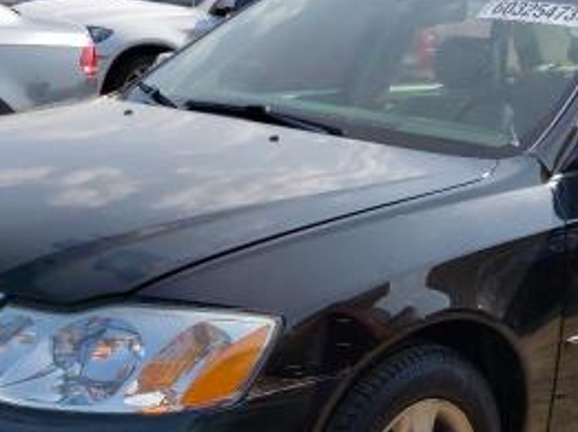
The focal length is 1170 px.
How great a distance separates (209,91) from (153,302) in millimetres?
1516

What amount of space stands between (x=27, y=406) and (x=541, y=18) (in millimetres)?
2014

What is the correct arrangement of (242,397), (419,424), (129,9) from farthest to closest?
1. (129,9)
2. (419,424)
3. (242,397)

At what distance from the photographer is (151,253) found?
2366 mm

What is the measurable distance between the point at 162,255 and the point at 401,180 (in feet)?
2.39

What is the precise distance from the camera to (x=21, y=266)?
2.33 metres

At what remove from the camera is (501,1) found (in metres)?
3.58

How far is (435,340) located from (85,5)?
697cm

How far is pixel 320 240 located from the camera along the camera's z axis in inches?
98.7

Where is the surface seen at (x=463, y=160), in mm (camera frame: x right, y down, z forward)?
(449, -141, 3012)

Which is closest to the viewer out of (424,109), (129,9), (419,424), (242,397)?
(242,397)

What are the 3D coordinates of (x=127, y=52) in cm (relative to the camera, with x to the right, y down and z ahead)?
(-114, -116, 851)

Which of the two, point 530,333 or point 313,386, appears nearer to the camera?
point 313,386

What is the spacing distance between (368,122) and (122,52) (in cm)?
541

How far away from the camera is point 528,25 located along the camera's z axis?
3.47 meters

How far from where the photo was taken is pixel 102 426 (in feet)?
7.09

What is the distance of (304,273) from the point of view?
242 cm

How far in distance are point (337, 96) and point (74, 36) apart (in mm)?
3342

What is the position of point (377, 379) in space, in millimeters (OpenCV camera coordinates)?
(193, 356, 2527)

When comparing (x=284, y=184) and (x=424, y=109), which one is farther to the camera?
(x=424, y=109)

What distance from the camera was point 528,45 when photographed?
3408 millimetres

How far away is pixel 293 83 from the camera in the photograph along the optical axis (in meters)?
3.62
